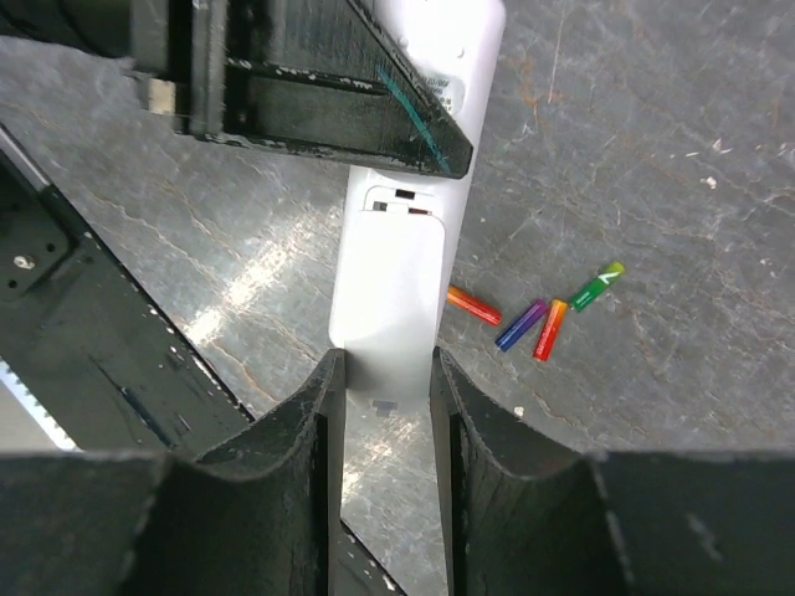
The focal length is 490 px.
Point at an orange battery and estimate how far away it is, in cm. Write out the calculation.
Location: (559, 307)
Edges: (540, 360), (560, 301)
Span in pixels = sqrt((560 - 540)^2 + (360 - 301)^2) = 62 px
True span: about 4.2 cm
Distance from the camera = focal length * true span / span in pixels = 490 * 4.2 / 62 = 33.2 cm
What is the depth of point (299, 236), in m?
0.35
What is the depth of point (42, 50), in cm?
35.6
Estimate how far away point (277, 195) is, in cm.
34.8
